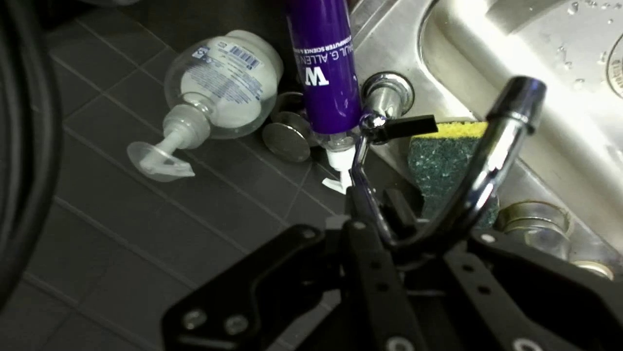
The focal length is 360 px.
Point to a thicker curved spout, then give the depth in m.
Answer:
(487, 185), 0.102 m

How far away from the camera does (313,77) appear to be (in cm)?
27.8

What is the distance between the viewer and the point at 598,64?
374 mm

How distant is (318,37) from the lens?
260 mm

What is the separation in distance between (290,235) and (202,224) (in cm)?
19.9

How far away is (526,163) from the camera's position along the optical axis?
1.107 ft

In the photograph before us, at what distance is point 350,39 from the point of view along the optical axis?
0.891 ft

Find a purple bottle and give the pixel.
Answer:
(325, 83)

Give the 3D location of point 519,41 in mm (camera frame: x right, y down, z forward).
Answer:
(219, -142, 377)

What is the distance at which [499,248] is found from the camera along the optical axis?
115mm

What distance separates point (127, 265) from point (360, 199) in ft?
0.622

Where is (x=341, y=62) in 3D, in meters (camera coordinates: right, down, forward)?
(0.023, -0.086, 0.271)

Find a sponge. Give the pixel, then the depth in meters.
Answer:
[441, 166], 0.323 meters

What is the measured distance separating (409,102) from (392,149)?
0.182ft

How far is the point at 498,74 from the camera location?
1.253 ft

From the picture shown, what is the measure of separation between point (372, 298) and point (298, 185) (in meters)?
0.297

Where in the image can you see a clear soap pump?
(223, 83)

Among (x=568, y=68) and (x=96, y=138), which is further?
(x=568, y=68)

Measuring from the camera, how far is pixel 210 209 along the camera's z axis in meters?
0.308

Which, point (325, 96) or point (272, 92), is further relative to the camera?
point (272, 92)

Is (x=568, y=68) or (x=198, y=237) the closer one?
(x=198, y=237)
